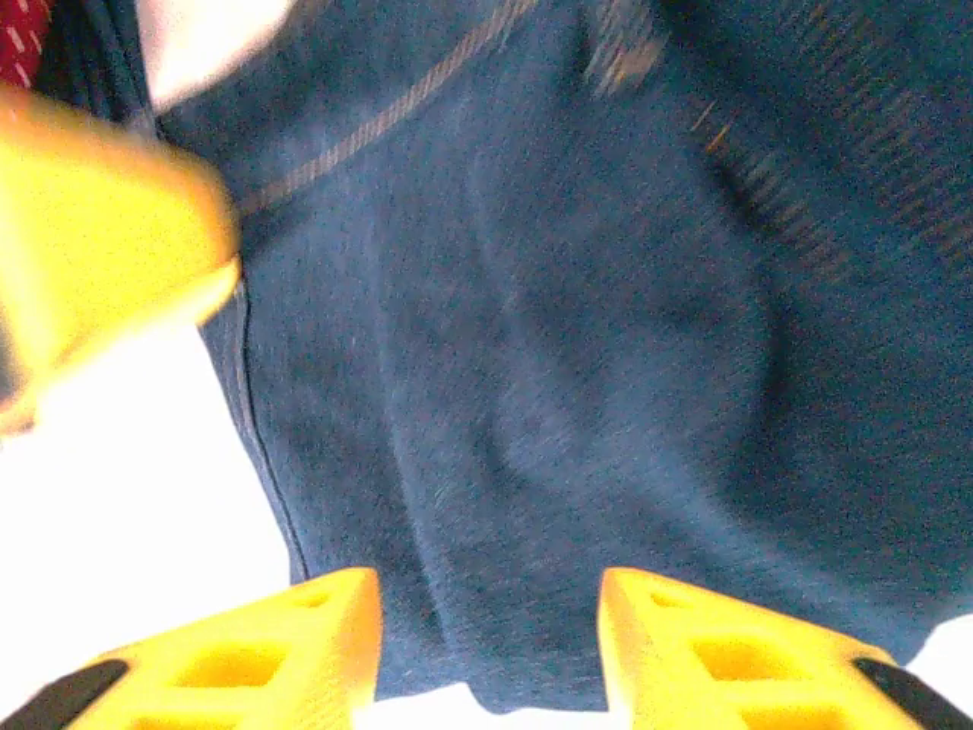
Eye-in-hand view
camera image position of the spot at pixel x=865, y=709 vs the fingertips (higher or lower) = Lower
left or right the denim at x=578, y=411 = Right
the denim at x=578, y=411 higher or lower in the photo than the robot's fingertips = Higher
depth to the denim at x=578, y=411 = 6 inches
